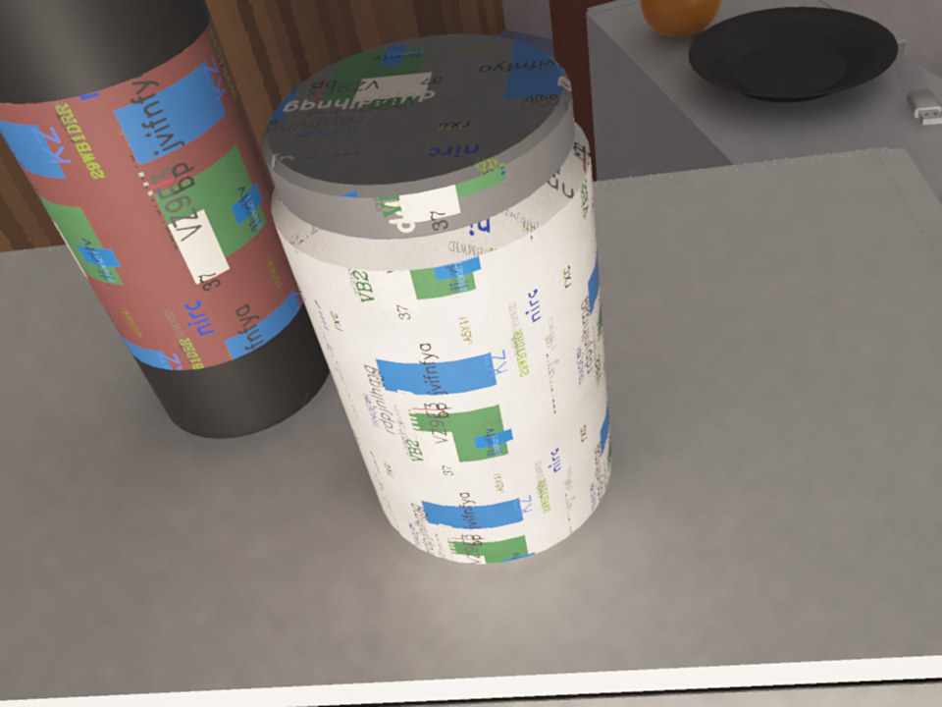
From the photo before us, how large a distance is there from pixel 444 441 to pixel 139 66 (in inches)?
5.55

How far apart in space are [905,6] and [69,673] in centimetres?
333.5

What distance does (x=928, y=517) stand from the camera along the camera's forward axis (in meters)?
0.28

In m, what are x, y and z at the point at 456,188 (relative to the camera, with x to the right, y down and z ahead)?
(-0.003, -0.036, 0.191)

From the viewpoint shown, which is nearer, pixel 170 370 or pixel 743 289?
pixel 170 370

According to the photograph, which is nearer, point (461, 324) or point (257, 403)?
point (461, 324)

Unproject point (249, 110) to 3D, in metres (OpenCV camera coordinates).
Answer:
(-0.851, -0.934, 3.329)

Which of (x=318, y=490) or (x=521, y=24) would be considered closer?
(x=318, y=490)

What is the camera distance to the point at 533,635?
27.0cm

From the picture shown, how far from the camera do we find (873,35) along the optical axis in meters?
0.64

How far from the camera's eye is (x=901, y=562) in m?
0.27

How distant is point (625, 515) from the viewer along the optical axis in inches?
11.66

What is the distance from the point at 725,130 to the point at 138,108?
453 mm

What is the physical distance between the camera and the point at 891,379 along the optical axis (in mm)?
321

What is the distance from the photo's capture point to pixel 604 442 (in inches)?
11.23

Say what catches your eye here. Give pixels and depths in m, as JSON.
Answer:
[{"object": "plate", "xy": [793, 53], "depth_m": 0.662}]

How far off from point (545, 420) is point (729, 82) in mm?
474

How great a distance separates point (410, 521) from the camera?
0.924ft
